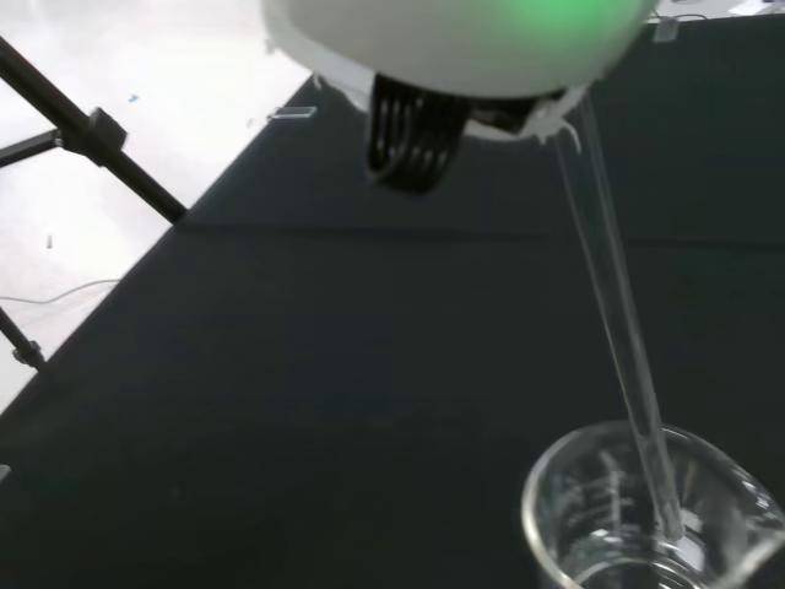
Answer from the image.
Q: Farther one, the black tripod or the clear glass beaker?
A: The black tripod.
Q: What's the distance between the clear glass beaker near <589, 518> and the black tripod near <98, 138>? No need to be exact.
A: 47 centimeters.
